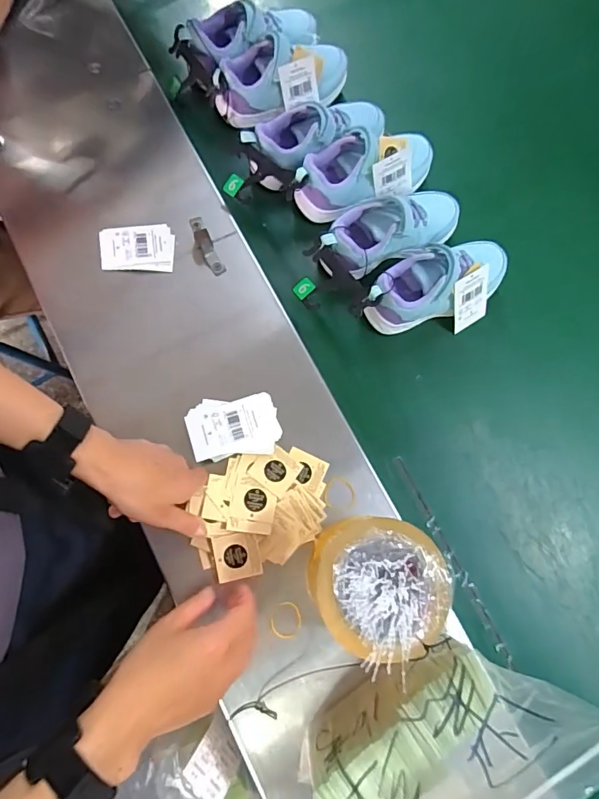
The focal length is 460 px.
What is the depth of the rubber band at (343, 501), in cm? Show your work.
Opposite edges: (340, 477), (340, 507)
Real size across the line of sight ~ 3.2 cm
Apparent size = 507 - 477 = 30 px
Distance from the camera = focal length * real size / apparent size = 460 * 3.2 / 30 = 49.1 cm
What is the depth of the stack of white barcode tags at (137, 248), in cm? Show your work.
Opposite edges: (99, 247), (174, 247)
Real size across the line of sight ~ 8.8 cm
Apparent size = 174 - 99 = 75 px
Distance from the camera = focal length * real size / apparent size = 460 * 8.8 / 75 = 54.0 cm
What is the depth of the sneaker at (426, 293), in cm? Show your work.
Opposite edges: (362, 310), (508, 263)
Real size across the line of sight ~ 17.7 cm
Apparent size = sqrt((508 - 362)**2 + (310 - 263)**2) = 153 px
Distance from the camera = focal length * real size / apparent size = 460 * 17.7 / 153 = 53.2 cm
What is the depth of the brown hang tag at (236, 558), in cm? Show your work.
Opposite edges: (231, 532), (241, 580)
Real size across the line of sight ~ 4.7 cm
Apparent size = sqrt((241 - 231)**2 + (580 - 532)**2) = 49 px
Distance from the camera = focal length * real size / apparent size = 460 * 4.7 / 49 = 44.1 cm
